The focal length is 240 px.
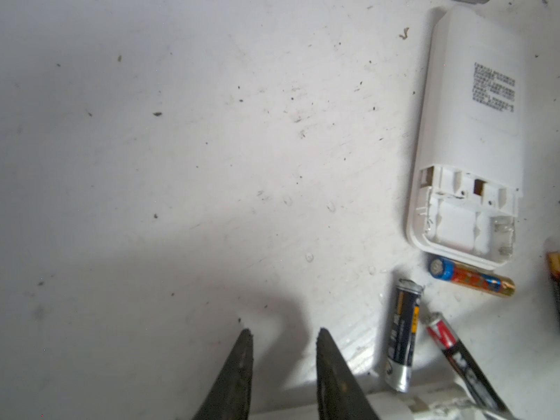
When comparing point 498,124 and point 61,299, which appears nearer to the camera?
point 61,299

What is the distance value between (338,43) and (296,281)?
0.368ft

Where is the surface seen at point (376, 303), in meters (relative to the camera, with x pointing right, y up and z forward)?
(0.044, -0.040, 0.109)

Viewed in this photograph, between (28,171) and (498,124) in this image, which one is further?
(498,124)

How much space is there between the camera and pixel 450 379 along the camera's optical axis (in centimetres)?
11.2

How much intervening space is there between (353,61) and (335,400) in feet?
0.440

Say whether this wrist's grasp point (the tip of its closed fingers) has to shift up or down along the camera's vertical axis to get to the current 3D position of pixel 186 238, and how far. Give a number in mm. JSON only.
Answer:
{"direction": "up", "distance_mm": 38}

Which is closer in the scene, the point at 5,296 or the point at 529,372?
the point at 5,296

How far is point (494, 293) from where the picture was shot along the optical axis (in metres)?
0.115

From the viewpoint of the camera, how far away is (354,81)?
11.8 centimetres

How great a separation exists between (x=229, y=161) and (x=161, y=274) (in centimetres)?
5.0

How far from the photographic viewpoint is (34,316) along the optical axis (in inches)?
3.36

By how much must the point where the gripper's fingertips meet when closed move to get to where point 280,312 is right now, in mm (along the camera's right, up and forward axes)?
(0, 9, 6)

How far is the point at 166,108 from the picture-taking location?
101mm

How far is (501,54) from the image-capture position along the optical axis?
0.395 ft

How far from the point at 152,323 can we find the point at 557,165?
23.2 centimetres

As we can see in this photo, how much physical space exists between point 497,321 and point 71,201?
20.1cm

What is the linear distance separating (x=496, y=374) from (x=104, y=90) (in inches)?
8.59

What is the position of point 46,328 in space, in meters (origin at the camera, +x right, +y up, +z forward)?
(-0.083, -0.039, 0.086)

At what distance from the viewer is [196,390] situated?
0.093m

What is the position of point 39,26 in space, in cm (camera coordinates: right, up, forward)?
(-9.7, 7.0, 9.5)

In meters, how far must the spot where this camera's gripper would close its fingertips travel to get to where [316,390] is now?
0.027

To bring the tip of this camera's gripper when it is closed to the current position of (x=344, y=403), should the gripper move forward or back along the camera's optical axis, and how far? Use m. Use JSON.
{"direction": "back", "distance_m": 0.034}

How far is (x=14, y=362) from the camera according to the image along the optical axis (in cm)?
8.3

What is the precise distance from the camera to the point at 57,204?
9.0 cm
